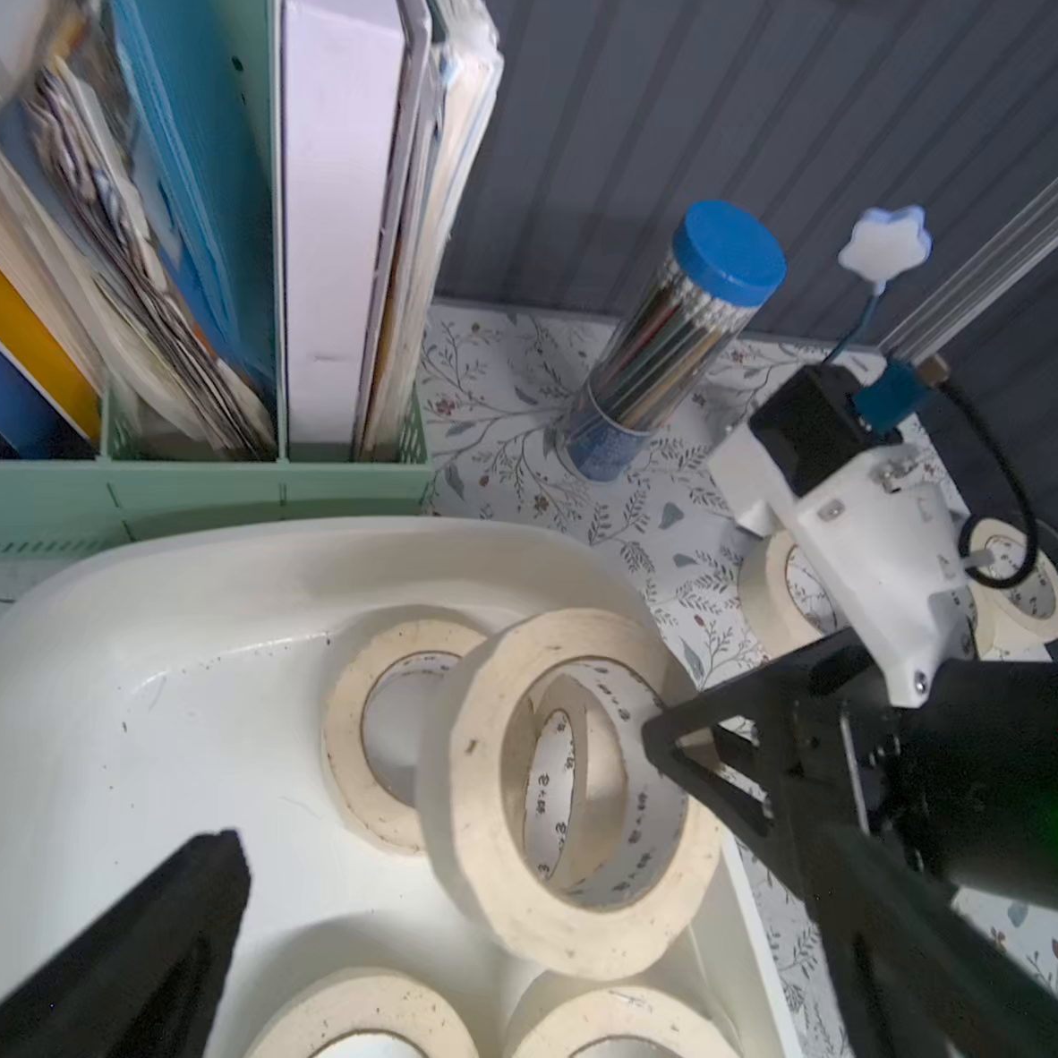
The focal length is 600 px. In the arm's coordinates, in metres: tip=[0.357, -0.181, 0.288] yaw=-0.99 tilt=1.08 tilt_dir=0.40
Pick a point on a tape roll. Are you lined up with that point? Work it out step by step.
Tape roll: at (595, 929)
Spot straight below the gripper: (354, 918)
Offset right in the picture ≈ 0.067 m
Offset up in the picture ≈ -0.007 m
Picture right, in the arm's axes = (cos(yaw), sin(yaw)) = (cos(-0.99), sin(-0.99)) = (0.549, -0.836)
Picture up, in the arm's axes = (-sin(yaw), cos(yaw)) = (0.836, 0.549)
Move = offset right · picture right + offset up · picture up = 0.067 · (0.549, -0.836) + (-0.007) · (0.836, 0.549) = (0.031, -0.060) m
Goal = tip + move = (0.357, -0.181) + (0.031, -0.060) = (0.388, -0.241) m
Length of the move = √(0.031² + (-0.060)²) = 0.068 m
Lined up (within 0.02 m)? 0.068 ≥ 0.02, so no
